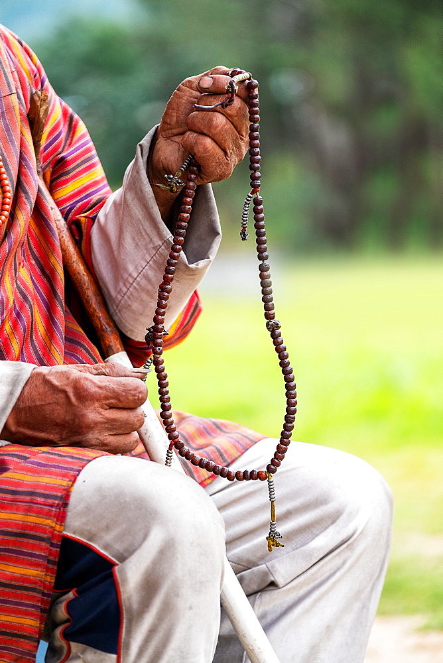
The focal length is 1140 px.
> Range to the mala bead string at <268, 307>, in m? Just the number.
1.119
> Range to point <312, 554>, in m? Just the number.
1.136
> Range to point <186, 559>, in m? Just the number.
0.958
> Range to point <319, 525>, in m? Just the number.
1.155
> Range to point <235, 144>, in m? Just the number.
1.104
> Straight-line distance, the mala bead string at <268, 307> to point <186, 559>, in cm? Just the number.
28.0
